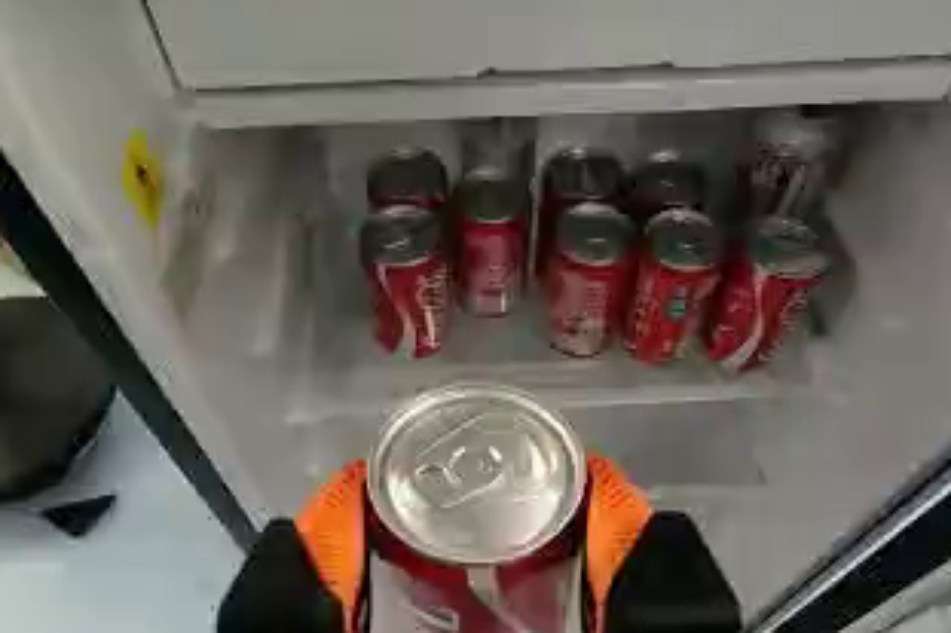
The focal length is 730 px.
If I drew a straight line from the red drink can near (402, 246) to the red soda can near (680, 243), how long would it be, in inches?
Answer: about 6.6 inches
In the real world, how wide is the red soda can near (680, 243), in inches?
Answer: about 1.8 inches
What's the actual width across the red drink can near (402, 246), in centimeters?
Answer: about 5.2 centimeters
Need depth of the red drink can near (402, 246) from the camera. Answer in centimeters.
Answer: about 44.9 centimeters
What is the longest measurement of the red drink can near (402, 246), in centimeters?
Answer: about 10.2 centimeters
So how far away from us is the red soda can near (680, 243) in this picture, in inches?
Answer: about 17.3 inches
